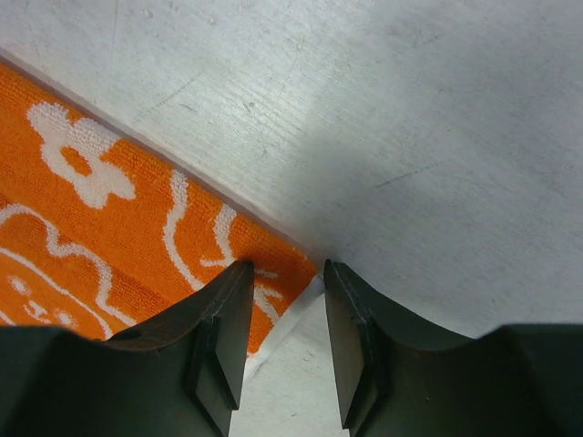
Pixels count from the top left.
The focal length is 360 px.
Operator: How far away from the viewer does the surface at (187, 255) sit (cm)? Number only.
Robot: 17.2
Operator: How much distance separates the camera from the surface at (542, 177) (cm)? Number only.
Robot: 10.9
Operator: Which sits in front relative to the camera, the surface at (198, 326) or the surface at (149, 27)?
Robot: surface at (198, 326)
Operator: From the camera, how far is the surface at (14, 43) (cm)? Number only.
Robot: 14.3
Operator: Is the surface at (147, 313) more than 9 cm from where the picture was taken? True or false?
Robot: true
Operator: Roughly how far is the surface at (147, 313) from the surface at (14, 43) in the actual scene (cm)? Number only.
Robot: 14.1
